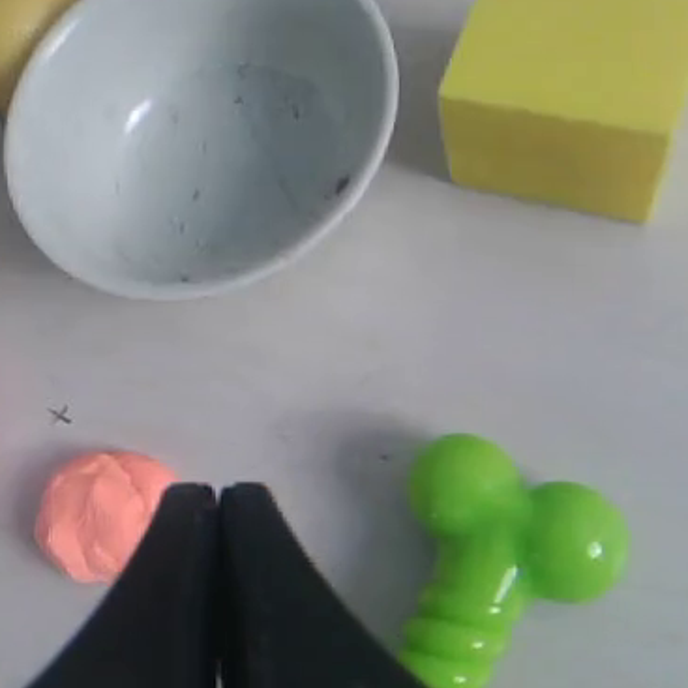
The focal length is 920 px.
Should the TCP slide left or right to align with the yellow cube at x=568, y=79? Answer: right
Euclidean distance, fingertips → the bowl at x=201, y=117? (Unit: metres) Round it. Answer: approximately 0.23 m
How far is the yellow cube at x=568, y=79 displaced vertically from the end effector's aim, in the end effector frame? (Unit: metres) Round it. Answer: up 0.04 m
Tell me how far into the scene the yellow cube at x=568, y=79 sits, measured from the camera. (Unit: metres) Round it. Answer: approximately 0.25 m
